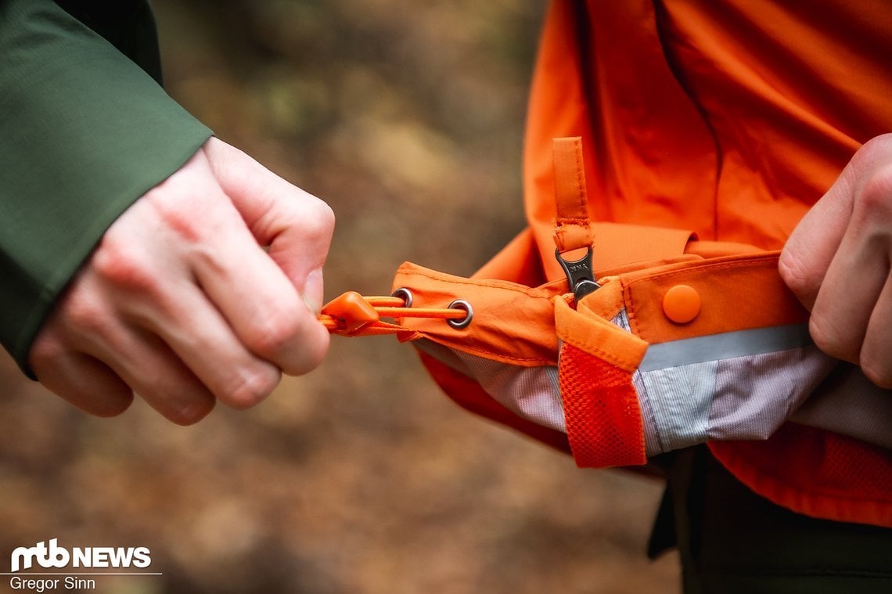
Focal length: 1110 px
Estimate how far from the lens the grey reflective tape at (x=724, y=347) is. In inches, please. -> That's 14.1in.
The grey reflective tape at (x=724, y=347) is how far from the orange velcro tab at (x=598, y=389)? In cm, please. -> Looks like 4.5cm.
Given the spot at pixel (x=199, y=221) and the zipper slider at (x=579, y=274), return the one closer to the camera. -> The closer one is the spot at pixel (x=199, y=221).
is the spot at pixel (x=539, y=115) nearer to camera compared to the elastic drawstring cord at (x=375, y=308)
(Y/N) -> N
